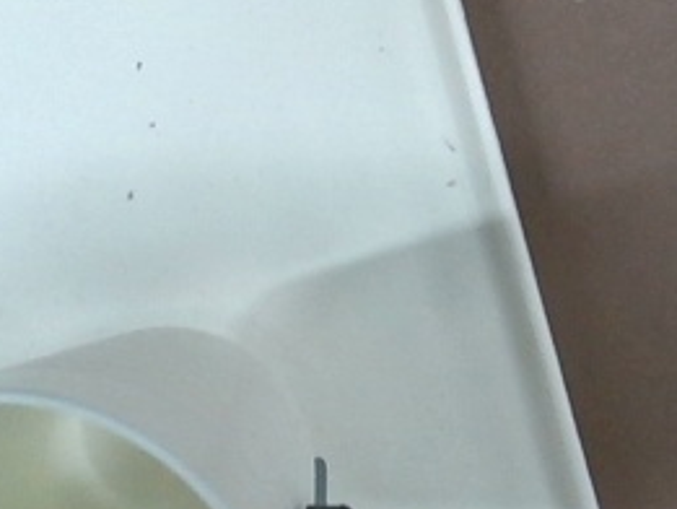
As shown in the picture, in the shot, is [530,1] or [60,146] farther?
[60,146]

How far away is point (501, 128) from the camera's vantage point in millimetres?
231

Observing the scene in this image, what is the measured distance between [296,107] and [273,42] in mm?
16

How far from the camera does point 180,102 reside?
0.244m

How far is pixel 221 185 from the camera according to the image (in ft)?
0.803

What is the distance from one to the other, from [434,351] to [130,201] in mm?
83

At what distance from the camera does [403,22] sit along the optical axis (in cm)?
22.9

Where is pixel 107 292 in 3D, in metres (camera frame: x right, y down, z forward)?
(-0.058, 0.009, 0.255)

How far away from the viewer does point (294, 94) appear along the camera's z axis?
23.7cm

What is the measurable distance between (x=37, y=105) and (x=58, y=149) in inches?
0.48

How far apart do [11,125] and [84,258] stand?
0.038m

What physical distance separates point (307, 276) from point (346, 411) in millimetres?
34

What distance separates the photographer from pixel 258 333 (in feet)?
0.815

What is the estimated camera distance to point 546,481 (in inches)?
9.41

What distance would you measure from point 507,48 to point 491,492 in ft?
0.344

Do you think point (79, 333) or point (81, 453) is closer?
point (81, 453)

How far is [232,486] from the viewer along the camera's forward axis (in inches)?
5.52

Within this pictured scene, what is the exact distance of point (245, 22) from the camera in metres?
0.237

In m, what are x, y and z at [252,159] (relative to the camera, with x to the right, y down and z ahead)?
(-0.021, -0.023, 0.242)

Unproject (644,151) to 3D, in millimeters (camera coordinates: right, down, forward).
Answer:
(70, -23, 225)
